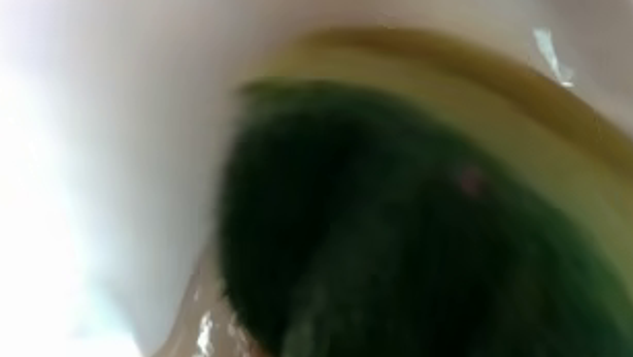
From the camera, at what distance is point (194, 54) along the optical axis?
90 millimetres

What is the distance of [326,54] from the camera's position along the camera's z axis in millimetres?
89

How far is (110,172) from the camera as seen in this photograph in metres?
0.094

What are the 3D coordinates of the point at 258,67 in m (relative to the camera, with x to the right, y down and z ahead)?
(-0.008, -0.015, 0.090)

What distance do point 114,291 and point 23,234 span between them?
1.5cm

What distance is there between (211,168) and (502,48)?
0.141 ft

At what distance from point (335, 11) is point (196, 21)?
0.018 meters

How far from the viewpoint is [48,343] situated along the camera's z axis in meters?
0.100

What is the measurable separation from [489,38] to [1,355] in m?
0.084

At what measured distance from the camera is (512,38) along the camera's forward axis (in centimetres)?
8.8

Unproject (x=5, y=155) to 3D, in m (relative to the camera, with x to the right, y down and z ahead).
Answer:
(-0.043, -0.003, 0.092)

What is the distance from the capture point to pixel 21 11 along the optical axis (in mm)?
86

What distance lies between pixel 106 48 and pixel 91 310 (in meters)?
0.038

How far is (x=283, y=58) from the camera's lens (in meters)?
0.090

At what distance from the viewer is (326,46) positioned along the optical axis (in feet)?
0.291

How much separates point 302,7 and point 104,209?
4.0 centimetres

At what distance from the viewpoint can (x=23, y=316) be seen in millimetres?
98

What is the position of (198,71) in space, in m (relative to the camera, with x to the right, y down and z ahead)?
(-0.016, -0.014, 0.091)
